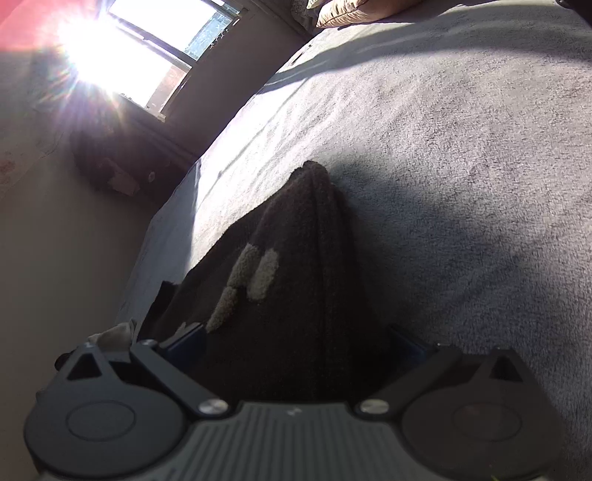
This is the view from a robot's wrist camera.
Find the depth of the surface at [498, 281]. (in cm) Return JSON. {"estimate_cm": 10.2}
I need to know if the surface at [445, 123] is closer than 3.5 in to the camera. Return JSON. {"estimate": false}
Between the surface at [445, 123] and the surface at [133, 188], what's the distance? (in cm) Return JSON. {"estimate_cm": 251.2}
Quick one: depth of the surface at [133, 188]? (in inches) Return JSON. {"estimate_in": 82.0}
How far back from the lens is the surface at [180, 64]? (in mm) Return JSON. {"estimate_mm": 1841}
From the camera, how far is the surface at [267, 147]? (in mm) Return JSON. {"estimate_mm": 499}
